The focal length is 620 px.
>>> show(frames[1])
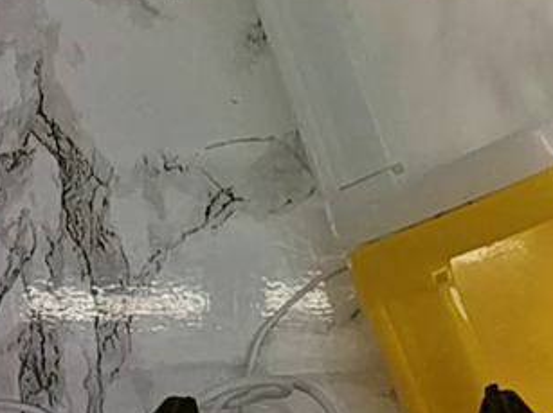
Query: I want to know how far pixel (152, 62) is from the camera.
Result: Maybe 203 mm.
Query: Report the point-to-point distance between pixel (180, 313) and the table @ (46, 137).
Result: Just about 72 mm.
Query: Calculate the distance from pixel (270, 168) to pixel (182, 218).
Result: I get 33 mm.
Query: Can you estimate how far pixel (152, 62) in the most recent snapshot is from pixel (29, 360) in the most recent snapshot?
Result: 106 mm or so.
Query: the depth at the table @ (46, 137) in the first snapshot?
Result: That's 197 mm.
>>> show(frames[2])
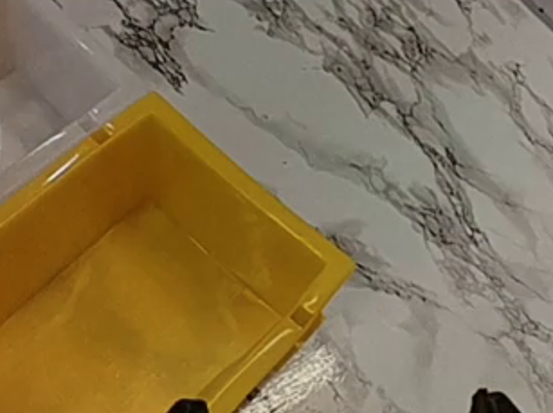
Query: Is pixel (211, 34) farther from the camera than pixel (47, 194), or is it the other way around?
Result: My answer is pixel (211, 34).
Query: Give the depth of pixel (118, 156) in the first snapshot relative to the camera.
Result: 197 mm.
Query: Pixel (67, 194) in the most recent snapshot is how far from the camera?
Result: The depth is 255 mm.
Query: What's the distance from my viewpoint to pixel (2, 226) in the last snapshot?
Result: Depth: 229 mm.
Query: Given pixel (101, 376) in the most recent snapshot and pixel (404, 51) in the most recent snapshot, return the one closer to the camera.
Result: Pixel (101, 376) in the most recent snapshot is in front.
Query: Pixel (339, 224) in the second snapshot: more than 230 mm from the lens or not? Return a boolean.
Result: True
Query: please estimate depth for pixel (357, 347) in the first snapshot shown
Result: It's 193 mm away.
